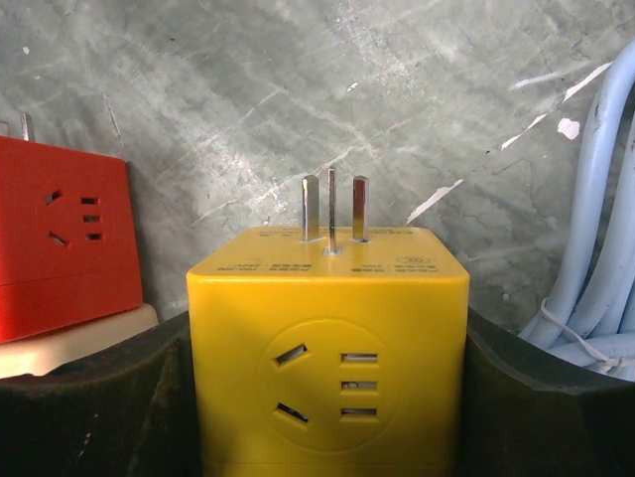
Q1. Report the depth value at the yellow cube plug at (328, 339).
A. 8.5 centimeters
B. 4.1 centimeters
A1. A

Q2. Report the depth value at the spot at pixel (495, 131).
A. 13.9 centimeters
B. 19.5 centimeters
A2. A

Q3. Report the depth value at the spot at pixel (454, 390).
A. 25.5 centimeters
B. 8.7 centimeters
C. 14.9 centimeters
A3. B

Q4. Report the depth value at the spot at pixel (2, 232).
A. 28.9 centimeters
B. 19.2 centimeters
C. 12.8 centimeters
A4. C

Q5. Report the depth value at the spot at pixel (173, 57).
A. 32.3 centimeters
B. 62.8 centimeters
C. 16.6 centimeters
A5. C

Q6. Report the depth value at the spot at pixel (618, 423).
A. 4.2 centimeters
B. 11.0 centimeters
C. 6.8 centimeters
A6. A

